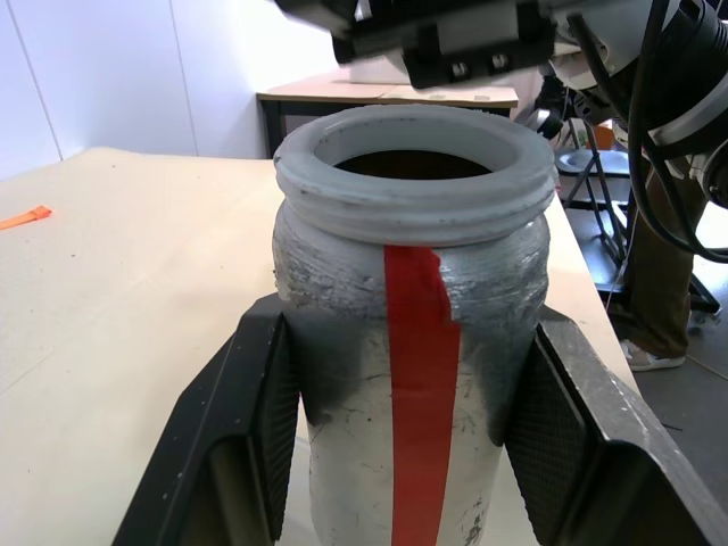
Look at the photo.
- How far are the jar seen at (x=412, y=375) and the spot at (x=33, y=281) from each other?
[A] 219 mm
[B] 460 mm
[C] 317 mm
[D] 667 mm
- B
- camera to the jar seen at (x=412, y=375) distance pls
[A] 65 mm
[B] 92 mm
- A
- Please determine whether the spot at (x=332, y=256) is closer to the camera than the spot at (x=33, y=281).
[A] Yes
[B] No
- A
- distance camera the spot at (x=445, y=115)
[A] 40 mm
[B] 78 mm
- B
- Give me the direct distance from the spot at (x=176, y=414) to the spot at (x=93, y=287).
[A] 267 mm
[B] 397 mm
- B
- Which object, the spot at (x=176, y=414) or the spot at (x=93, y=287), has more distance to the camera?
[A] the spot at (x=93, y=287)
[B] the spot at (x=176, y=414)
- A
- What's the depth of the spot at (x=109, y=319) in this frame?
[A] 70 mm
[B] 352 mm
[C] 120 mm
[D] 206 mm
- B
- Now find how far the spot at (x=445, y=115) is from the spot at (x=109, y=319).
[A] 201 mm
[B] 355 mm
[C] 65 mm
[D] 114 mm
- B
